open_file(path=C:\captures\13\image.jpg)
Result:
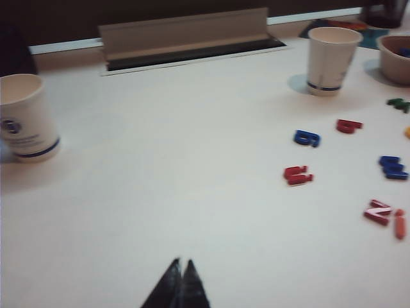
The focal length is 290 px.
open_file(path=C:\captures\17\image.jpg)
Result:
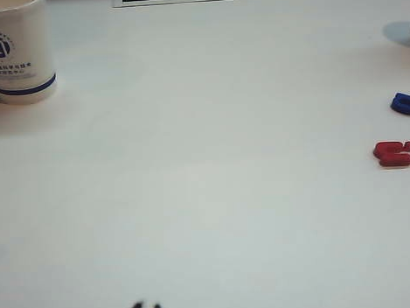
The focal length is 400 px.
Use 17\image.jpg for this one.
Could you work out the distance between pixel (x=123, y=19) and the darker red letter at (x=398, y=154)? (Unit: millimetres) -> 354
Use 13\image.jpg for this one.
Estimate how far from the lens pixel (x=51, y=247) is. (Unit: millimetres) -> 261
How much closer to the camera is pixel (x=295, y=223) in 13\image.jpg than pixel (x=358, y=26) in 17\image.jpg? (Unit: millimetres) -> 200
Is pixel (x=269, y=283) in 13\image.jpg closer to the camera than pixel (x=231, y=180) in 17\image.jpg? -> Yes.
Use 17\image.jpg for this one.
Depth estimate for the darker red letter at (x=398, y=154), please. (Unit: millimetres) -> 290
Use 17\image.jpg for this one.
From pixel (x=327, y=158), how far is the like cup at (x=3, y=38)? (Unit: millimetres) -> 260
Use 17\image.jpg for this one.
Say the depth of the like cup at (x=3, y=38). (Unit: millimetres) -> 300
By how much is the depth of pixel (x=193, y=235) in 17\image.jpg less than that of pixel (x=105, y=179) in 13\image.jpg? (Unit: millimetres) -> 88
